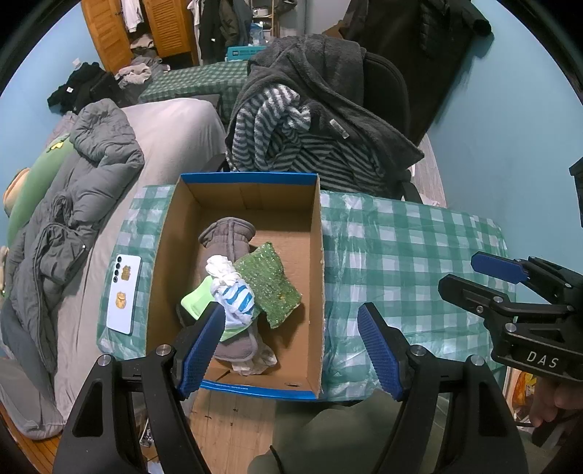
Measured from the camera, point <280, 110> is 42.3 cm away.
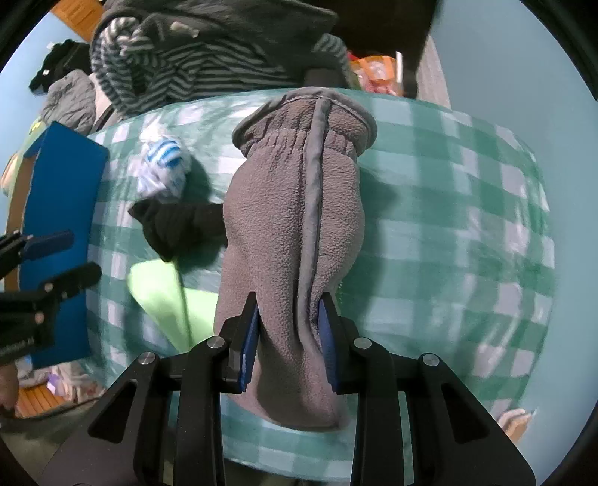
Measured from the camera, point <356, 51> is 66.2 cm away.
